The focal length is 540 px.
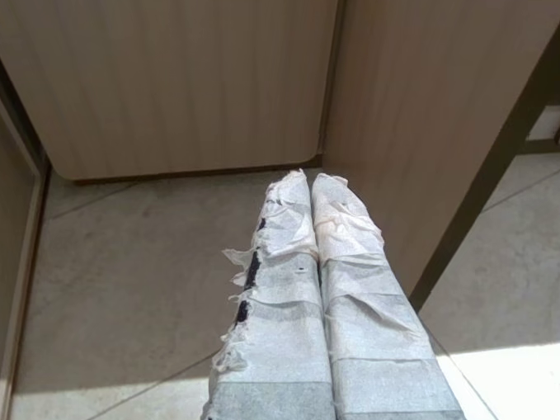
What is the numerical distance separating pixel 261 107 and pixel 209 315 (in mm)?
314

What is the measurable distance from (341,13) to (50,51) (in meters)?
0.36

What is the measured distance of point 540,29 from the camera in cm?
21.8

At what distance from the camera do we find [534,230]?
2.956 ft

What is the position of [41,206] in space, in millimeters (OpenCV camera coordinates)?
(-397, -6, 882)

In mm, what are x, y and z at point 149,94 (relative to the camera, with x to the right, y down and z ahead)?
(-179, -158, 737)

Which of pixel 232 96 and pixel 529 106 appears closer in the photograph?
pixel 529 106

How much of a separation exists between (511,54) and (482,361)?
626 mm

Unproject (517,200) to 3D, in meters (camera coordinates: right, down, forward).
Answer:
(0.408, -0.015, 0.934)

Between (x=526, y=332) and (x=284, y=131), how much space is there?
1.538ft

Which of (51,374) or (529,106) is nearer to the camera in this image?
(529,106)

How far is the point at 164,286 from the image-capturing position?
813 millimetres

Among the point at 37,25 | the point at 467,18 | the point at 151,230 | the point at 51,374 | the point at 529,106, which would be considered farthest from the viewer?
the point at 151,230

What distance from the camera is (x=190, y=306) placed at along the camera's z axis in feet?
2.61

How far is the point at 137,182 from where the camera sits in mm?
924

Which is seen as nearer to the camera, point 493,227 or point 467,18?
point 467,18

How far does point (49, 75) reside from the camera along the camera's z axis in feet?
2.25

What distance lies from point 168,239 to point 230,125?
0.688 feet

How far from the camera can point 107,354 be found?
0.75 m

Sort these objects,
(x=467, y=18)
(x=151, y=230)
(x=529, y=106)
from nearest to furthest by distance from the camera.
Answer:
(x=529, y=106), (x=467, y=18), (x=151, y=230)

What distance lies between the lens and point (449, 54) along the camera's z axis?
317mm

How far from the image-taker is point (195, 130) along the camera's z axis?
2.651ft

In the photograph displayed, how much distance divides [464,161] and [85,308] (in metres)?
0.65
